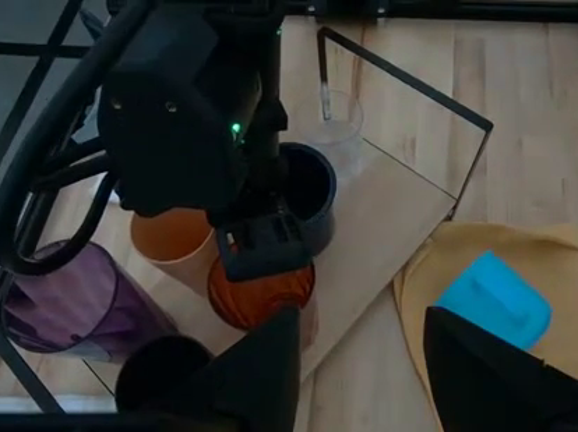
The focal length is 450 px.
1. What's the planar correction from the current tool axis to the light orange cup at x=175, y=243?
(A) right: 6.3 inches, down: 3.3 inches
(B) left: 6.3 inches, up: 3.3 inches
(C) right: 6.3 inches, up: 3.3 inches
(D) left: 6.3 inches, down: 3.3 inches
(D) left: 6.3 inches, down: 3.3 inches
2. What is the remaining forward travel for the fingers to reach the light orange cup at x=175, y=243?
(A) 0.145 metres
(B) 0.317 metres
(B) 0.317 metres
